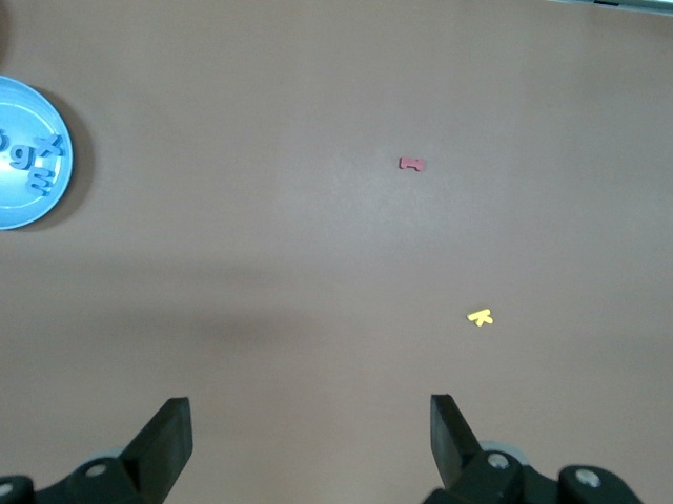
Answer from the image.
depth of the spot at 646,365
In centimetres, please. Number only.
62.6
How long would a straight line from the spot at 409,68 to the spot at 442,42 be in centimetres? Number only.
6.0
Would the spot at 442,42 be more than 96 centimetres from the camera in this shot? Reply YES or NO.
NO
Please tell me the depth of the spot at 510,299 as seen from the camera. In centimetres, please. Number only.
60.4
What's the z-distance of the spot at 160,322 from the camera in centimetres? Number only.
57.3
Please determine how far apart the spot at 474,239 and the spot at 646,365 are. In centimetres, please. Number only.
34.2
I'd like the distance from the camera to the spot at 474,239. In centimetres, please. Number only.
59.4
